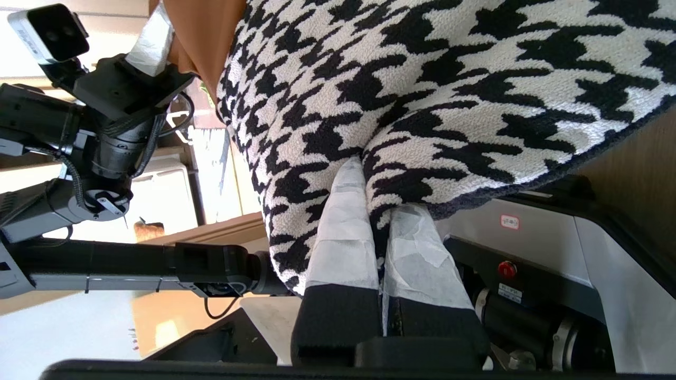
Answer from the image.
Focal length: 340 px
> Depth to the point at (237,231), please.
146.7 cm.
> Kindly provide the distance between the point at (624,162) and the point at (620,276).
28.5 cm.
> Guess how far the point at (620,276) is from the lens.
41.9 cm.
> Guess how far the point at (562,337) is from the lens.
55.7 cm.
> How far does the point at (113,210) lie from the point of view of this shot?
41.4 cm.
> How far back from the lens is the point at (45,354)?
119.8 cm.
